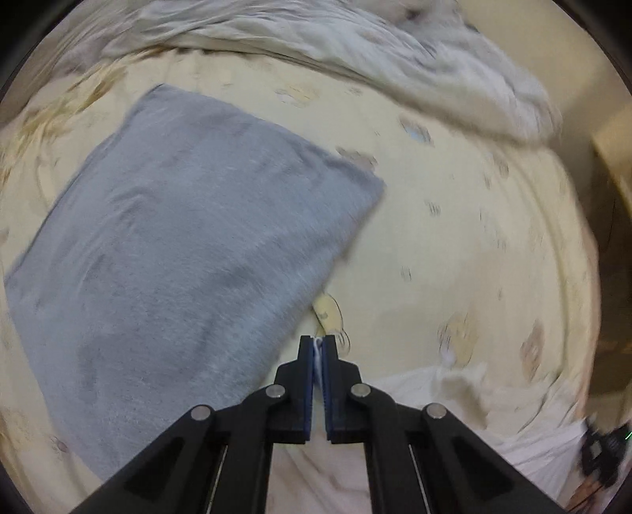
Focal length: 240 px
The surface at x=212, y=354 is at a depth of 15.3 cm.
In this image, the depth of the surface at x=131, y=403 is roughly 12.3 cm.
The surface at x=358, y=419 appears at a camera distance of 6.4 cm.
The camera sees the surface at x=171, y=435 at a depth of 4.7 cm.
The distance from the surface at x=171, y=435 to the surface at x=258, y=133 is 25.3 cm.
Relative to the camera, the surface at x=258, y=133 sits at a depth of 21.6 cm.
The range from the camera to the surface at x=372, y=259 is 20.2 cm.
